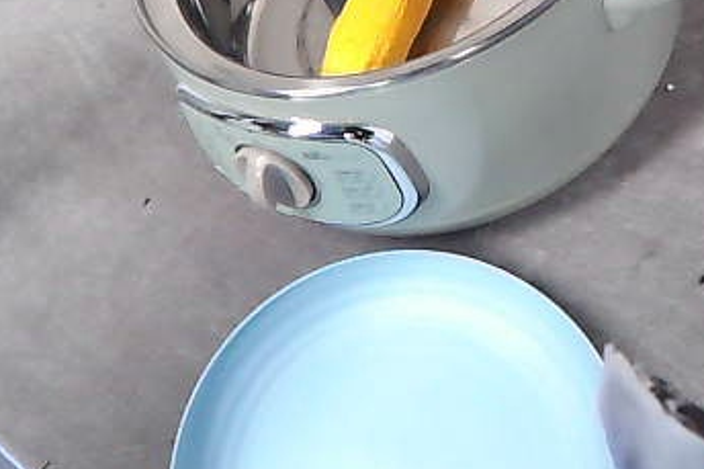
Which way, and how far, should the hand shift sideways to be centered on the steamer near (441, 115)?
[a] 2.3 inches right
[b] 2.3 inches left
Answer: [a]
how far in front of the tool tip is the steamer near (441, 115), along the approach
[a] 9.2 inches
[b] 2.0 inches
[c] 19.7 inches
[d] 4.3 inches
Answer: [a]
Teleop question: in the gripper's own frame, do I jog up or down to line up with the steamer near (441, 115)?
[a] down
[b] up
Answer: [a]
